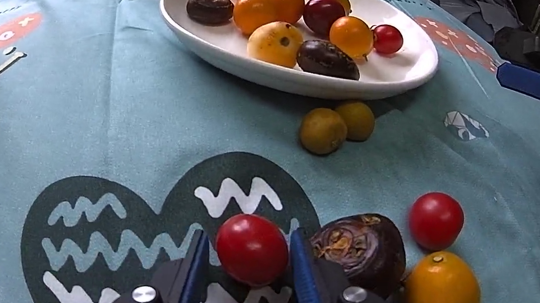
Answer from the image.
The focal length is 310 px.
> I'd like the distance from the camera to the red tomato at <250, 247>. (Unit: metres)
Around 0.112 m.
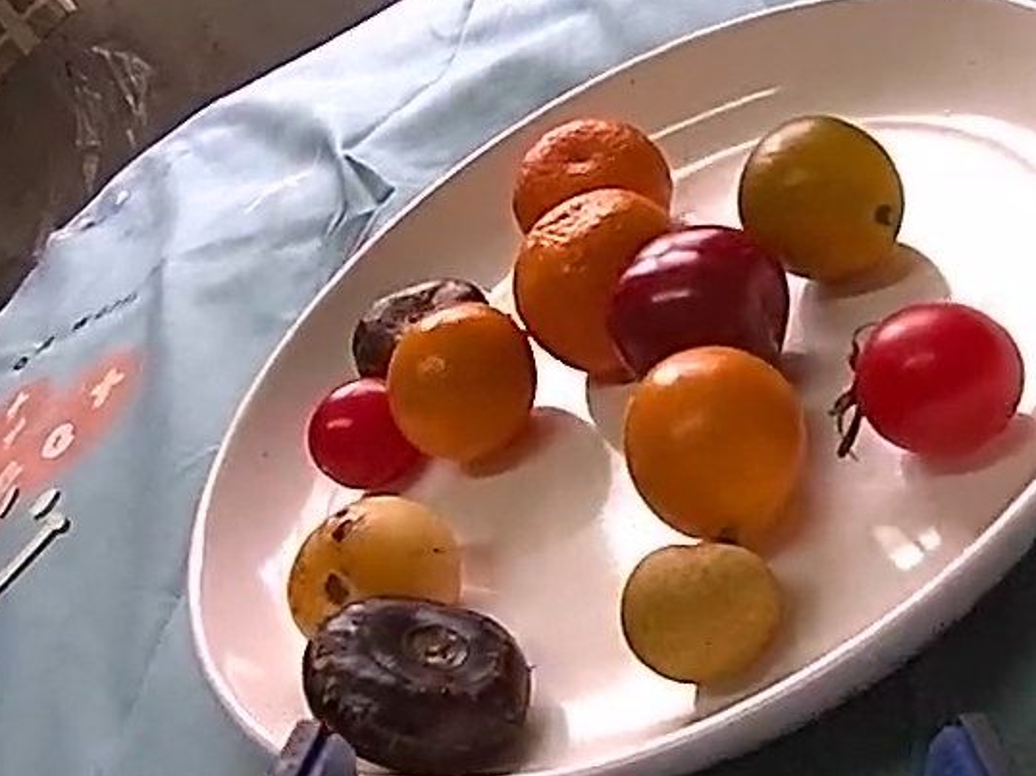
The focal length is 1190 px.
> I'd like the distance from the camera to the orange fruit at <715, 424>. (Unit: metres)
Around 0.222 m.
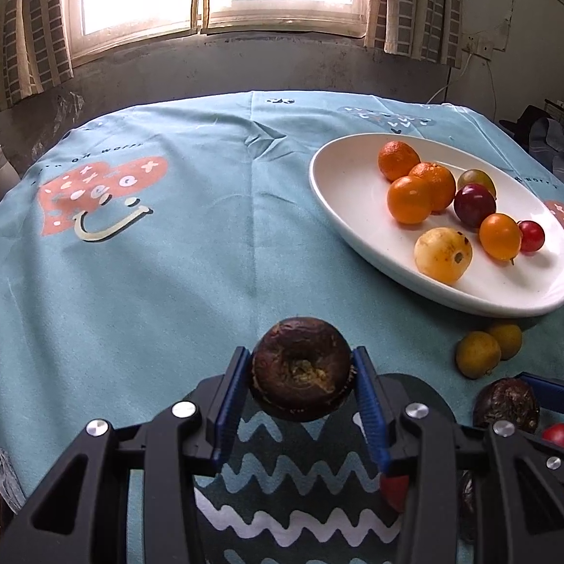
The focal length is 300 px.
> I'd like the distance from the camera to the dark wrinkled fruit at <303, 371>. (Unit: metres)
Around 0.106 m.
